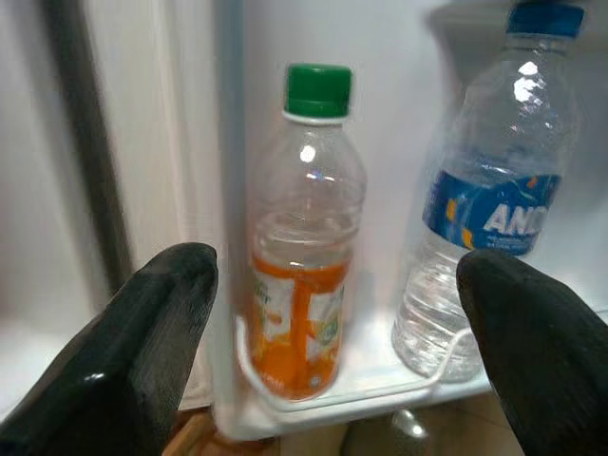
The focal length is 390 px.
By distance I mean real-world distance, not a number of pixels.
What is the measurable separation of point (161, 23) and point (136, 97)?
0.036 meters

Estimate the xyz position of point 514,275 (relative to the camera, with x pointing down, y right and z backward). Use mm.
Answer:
(10, 43, -81)

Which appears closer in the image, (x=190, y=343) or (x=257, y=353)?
(x=190, y=343)

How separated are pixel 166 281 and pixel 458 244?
0.176 metres

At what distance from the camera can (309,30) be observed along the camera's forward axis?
0.609 ft

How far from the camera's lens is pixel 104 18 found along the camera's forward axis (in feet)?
0.580

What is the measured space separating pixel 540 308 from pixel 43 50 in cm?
21.7

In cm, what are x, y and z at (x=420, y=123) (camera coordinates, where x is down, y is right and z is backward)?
(-6.0, 6.6, -22.4)

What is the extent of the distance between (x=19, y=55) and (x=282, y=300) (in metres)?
0.162

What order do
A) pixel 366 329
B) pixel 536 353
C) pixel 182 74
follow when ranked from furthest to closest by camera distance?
pixel 366 329 → pixel 182 74 → pixel 536 353

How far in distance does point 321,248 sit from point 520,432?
11.7cm

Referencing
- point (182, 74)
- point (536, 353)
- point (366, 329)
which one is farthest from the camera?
point (366, 329)

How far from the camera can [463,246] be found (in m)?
0.210

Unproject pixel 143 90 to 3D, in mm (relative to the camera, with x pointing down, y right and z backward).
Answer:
(-65, -78, -185)

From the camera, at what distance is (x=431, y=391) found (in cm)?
25.2

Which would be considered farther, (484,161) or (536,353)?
(484,161)

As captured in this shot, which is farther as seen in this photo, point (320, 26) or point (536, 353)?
point (320, 26)

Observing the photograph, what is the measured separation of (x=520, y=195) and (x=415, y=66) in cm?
8.8

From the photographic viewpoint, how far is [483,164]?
0.635 feet

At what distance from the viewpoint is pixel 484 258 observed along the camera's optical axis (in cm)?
9.2

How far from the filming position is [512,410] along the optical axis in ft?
0.256

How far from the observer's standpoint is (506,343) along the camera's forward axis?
0.260 feet

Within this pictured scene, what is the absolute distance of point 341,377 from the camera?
0.842 ft
